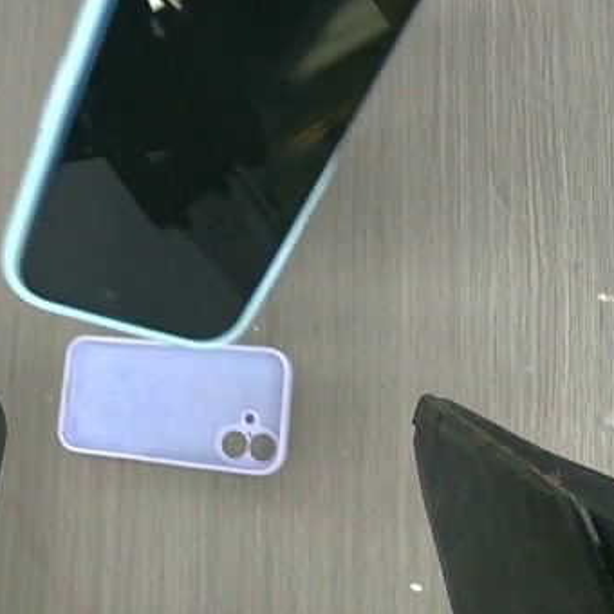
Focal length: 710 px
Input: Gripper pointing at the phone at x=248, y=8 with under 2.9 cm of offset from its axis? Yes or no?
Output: No.
